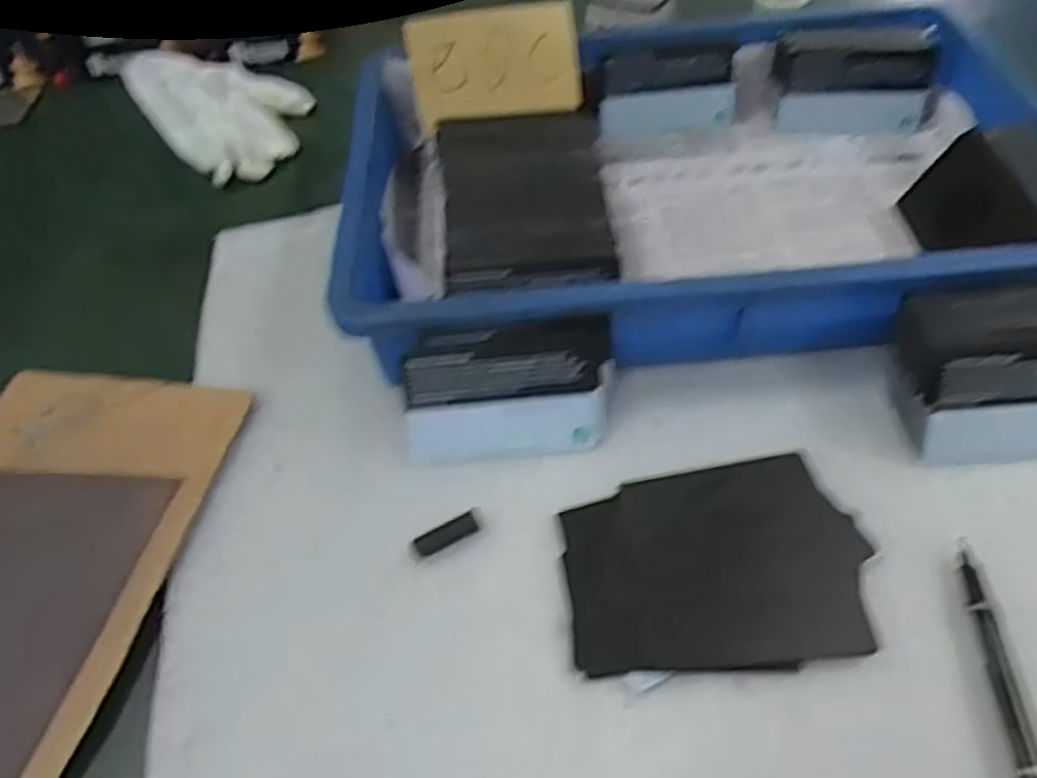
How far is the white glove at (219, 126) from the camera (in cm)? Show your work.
Endpoints: (123, 86), (299, 141)
Real size ~ 13.5 cm
Size in the image = sqrt((299 - 123)**2 + (141 - 86)**2) = 184 px
Focal length ~ 760 px
Distance = focal length * real size / size in the image = 760 * 13.5 / 184 = 55.8 cm
